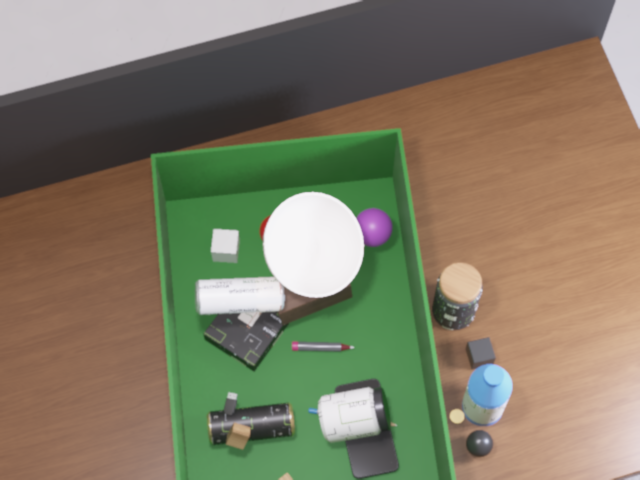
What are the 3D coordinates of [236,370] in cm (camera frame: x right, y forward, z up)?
(-13.5, 224.7, -21.0)

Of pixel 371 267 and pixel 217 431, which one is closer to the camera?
pixel 217 431

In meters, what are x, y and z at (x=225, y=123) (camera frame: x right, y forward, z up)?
(-0.161, 2.371, 0.198)

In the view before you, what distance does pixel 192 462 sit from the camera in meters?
2.188

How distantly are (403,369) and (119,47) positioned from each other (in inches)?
53.05

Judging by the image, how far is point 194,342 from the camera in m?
2.266

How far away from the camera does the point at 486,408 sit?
2122mm

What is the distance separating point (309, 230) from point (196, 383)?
30.7 centimetres

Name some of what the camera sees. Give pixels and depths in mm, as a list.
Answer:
- can [238, 295]: 2131 mm
- cube [480, 353]: 2223 mm

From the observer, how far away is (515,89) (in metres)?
2.453

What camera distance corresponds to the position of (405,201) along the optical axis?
2222mm

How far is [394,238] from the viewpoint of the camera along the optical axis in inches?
92.05

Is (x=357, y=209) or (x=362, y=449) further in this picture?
(x=357, y=209)

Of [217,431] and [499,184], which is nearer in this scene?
[217,431]

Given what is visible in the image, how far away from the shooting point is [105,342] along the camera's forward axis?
227.0 centimetres

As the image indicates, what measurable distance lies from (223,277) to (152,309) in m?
0.128

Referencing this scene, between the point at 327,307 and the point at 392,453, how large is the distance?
256mm

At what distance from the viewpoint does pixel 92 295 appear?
7.551 ft
